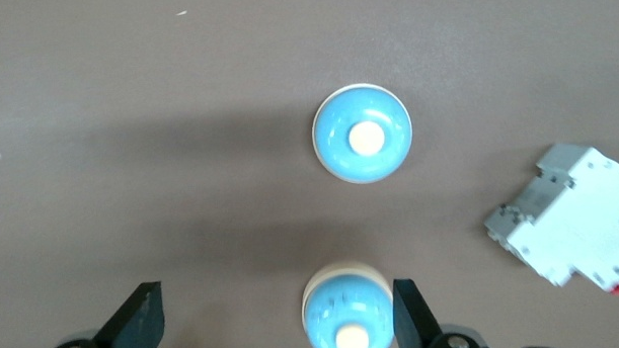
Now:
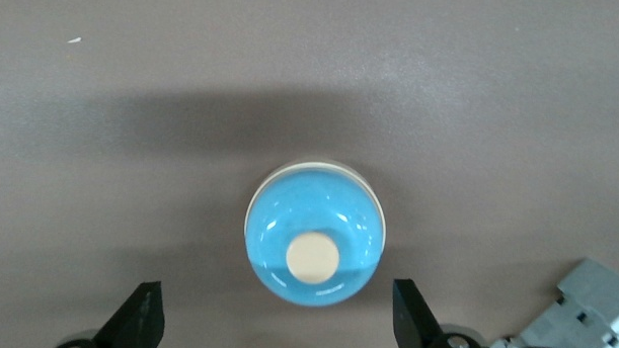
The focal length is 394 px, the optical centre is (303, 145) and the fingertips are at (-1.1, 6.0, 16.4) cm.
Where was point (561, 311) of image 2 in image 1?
[540, 180]
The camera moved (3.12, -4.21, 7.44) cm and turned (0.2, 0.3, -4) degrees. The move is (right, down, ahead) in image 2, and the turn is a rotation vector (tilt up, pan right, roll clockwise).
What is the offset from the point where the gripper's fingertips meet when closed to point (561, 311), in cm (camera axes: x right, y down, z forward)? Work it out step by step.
In image 1: (540, 180)
Lens distortion: small
With the camera's turn undone = (540, 180) rotated by (-0.2, -0.3, 4) degrees = (534, 198)
Parallax in y = 198 − 311 = -113 px
Pixels from centre = 198 − 145 = 53 px
Depth = (focal length × move down − pixels from centre × move ahead) ÷ parallax = (394 × (-4.21) − 53 × 7.44) ÷ (-113) = (-1658.74 − 394.32) ÷ (-113) = -2053.06 ÷ (-113) = 18.2 cm
Right of the camera ≈ 12.2 cm
Down from the camera ≈ 7.7 cm
Offset = (right, down, depth) − fingertips = (12.2, 7.7, 18.2) − (-1.1, 6.0, 16.4) = (13.3, 1.7, 1.8) cm
If I closed now, would that point be between the fingertips? no
